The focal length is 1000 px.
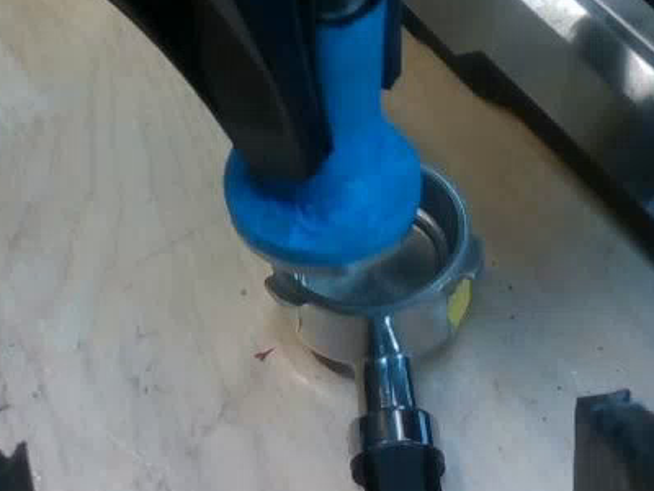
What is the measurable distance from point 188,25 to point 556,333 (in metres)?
0.163

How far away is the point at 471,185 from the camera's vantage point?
1.132 feet

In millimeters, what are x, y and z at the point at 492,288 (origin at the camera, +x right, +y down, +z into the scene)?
(53, 14, 323)

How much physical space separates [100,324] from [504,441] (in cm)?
13.1

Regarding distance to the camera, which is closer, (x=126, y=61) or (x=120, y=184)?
(x=120, y=184)

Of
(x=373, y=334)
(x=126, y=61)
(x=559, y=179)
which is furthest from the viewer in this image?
(x=126, y=61)

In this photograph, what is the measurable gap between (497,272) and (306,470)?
91mm

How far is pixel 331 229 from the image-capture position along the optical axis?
23.7 cm

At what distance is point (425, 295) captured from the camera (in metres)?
0.272

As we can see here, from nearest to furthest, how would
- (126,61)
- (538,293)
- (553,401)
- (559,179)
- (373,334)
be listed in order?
(373,334)
(553,401)
(538,293)
(559,179)
(126,61)

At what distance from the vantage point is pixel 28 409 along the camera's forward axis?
0.304 meters

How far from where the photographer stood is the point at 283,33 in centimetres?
19.1

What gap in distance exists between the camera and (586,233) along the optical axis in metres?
0.333

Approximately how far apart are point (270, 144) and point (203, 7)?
0.035 meters

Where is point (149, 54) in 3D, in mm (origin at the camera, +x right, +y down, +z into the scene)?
(-68, -73, 382)

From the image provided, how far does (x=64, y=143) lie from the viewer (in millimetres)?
360

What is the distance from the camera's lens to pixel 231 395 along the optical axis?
0.999 feet

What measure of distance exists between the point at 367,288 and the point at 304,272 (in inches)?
1.80

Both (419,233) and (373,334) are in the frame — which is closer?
(373,334)

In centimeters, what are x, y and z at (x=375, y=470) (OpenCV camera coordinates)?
(1.3, 6.0, 26.6)

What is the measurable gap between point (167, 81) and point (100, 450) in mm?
147

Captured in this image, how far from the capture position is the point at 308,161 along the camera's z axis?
218mm
